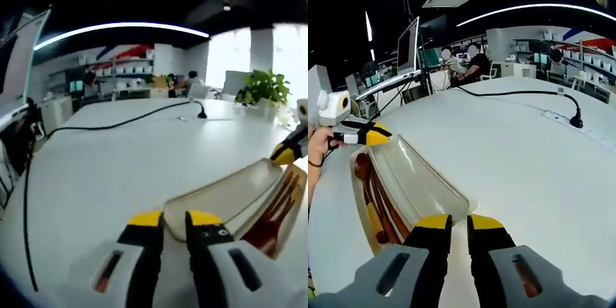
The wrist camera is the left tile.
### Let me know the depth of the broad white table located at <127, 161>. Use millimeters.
222 millimeters

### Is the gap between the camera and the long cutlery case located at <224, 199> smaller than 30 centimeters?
Yes

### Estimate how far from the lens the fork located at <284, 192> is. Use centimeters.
12.4 centimeters

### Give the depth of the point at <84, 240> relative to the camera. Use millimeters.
100 millimeters

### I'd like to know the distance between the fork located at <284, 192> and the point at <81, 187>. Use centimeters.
30.1 centimeters

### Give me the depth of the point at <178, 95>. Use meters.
2.840 meters

